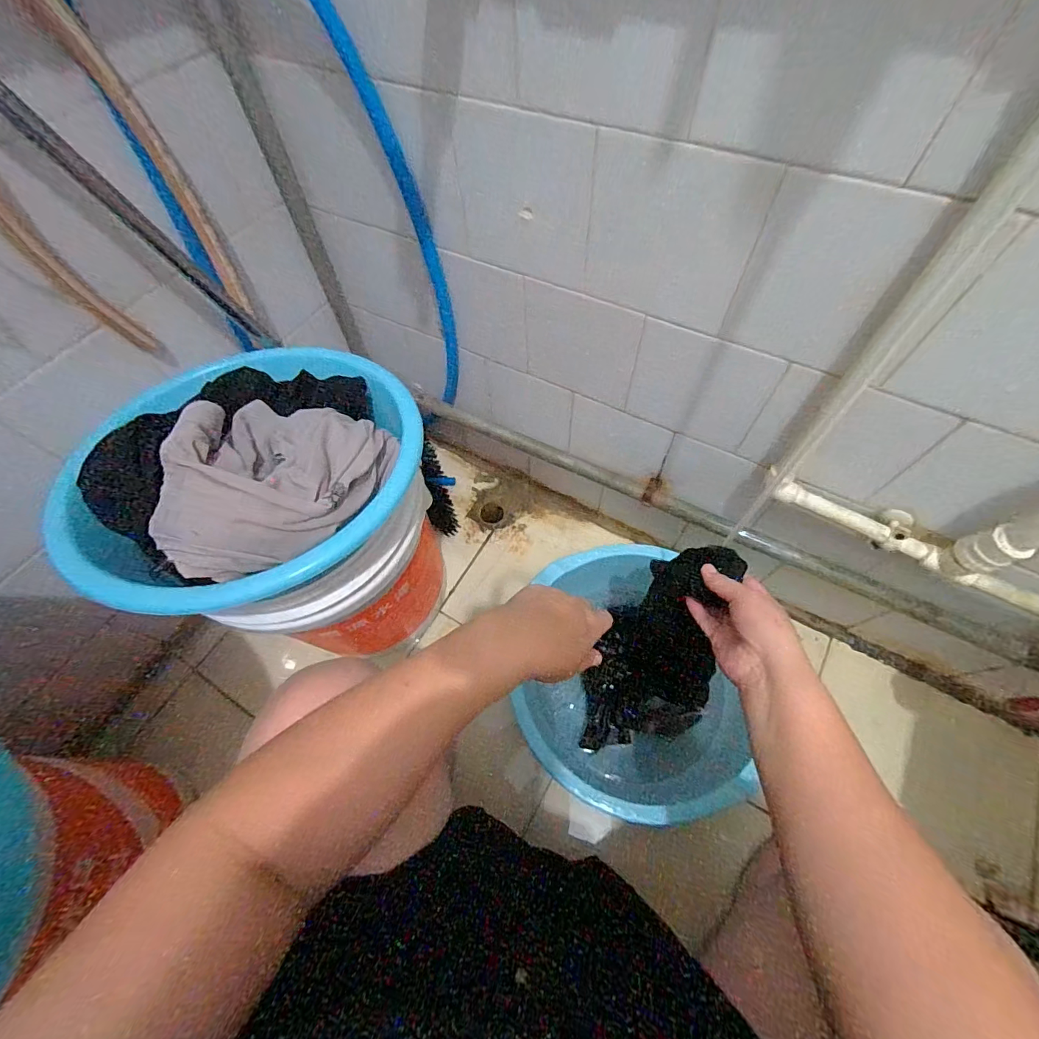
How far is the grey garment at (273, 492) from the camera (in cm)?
38.8
